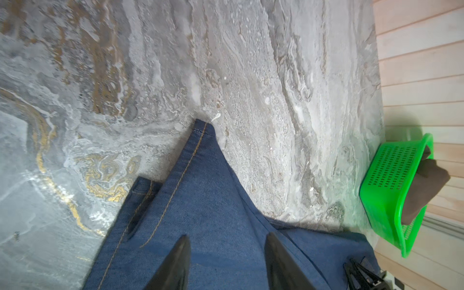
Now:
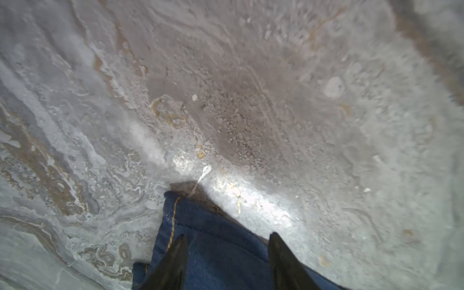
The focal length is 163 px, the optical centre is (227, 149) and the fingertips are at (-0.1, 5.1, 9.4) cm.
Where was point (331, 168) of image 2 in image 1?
[262, 134]
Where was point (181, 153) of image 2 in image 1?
[209, 101]
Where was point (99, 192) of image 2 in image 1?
[144, 104]
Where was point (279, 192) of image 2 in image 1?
[243, 139]
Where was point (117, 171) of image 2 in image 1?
[168, 94]
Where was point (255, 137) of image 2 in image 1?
[241, 108]
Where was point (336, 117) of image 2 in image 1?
[266, 112]
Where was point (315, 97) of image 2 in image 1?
[262, 101]
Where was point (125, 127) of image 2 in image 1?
[187, 72]
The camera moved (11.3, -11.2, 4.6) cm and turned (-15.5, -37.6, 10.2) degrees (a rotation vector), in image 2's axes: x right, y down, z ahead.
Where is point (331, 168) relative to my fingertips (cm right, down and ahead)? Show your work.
Same point in image 1: (262, 134)
Lens distortion: small
With the camera's turn undone = (262, 134) rotated by (15.5, 37.6, -10.2) degrees = (420, 40)
Shift in y = 40 - 168 = -128 px
Pixels from centre = 40 - 149 = -109 px
Depth = (focal length · move down - pixels from centre · move ahead) / shift = (163 · (-11.2) - (-109) · 4.6) / (-128) = (-1825.6 - (-501.4)) / (-128) = -1324.2 / (-128) = 10.3 cm
Right of the camera = (x - centre x) · depth / focal length = (331 - 227) · 10.3 / 163 = 6.6 cm
Down from the camera = (y - centre y) · depth / focal length = (168 - 149) · 10.3 / 163 = 1.2 cm
Offset = (right, down, depth) - fingertips = (6.6, 1.2, 10.3) - (-0.1, 5.1, 9.4) = (6.7, -3.9, 0.9) cm
Between the fingers? no
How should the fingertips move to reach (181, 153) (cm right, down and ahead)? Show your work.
Same point in image 1: (209, 101)
Lens distortion: small
With the camera's turn undone = (209, 101) rotated by (15.5, 37.6, -10.2) degrees = (315, 28)
Shift in x = 315 - 181 = 134 px
Pixels from centre = 315 - 227 = 88 px
Depth = (focal length · move right - pixels from centre · move ahead) / shift = (163 · 11.3 - 88 · 4.6) / 134 = (1841.9 - 404.8) / 134 = 1437.1 / 134 = 10.7 cm
Right of the camera = (x - centre x) · depth / focal length = (181 - 227) · 10.7 / 163 = -3.0 cm
Down from the camera = (y - centre y) · depth / focal length = (153 - 149) · 10.7 / 163 = 0.3 cm
Offset = (right, down, depth) - fingertips = (-3.0, 0.3, 10.7) - (-0.1, 5.1, 9.4) = (-2.9, -4.8, 1.3) cm
Between the fingers? no
